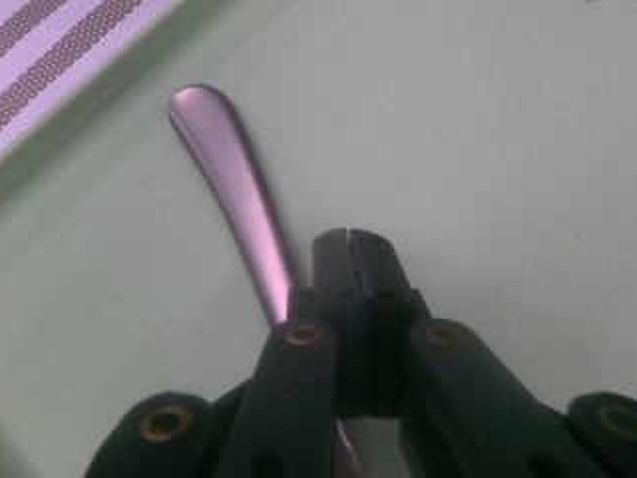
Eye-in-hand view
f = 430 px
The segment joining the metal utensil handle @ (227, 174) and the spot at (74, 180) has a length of 1.9 in.
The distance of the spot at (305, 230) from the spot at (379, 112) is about 1.7 in.
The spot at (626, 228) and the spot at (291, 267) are 3.6 in apart.
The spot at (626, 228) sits 4.7 in from the camera.
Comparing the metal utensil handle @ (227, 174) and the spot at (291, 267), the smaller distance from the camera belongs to the spot at (291, 267).
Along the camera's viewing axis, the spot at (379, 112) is 5.1 in out.
